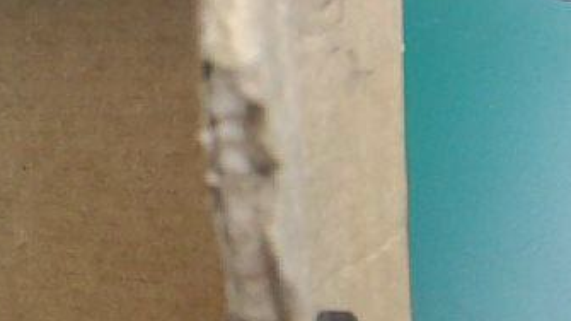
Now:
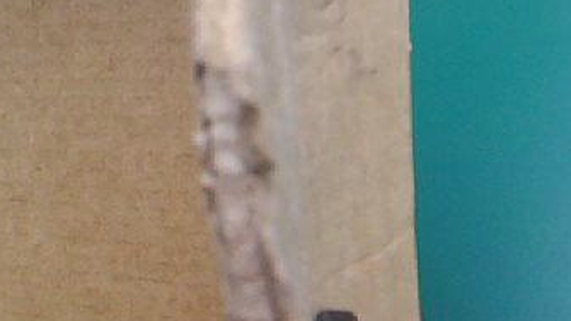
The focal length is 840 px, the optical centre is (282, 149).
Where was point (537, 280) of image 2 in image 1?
[438, 269]
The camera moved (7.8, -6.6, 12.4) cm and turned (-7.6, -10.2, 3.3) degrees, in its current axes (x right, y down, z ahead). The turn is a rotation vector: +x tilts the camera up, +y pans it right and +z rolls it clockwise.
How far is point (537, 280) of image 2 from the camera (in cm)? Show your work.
Same point in image 1: (438, 269)
Lens distortion: small
Corrected for the turn = (438, 269) rotated by (7.6, 10.2, -3.3) degrees = (601, 146)
Parallax in y = 146 - 280 = -134 px
Pixels from centre = 146 - 149 = -3 px
Depth = (focal length · move down - pixels from centre · move ahead) / parallax = (840 · (-6.6) - (-3) · 12.4) / (-134) = (-5544 - (-37.2)) / (-134) = -5506.8 / (-134) = 41.1 cm
